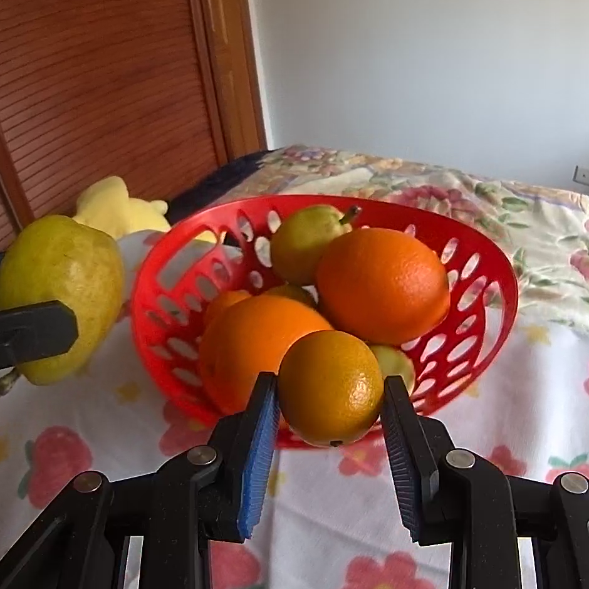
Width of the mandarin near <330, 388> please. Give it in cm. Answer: 3.1 centimetres.
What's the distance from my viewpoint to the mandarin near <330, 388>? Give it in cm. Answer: 10.3 centimetres.
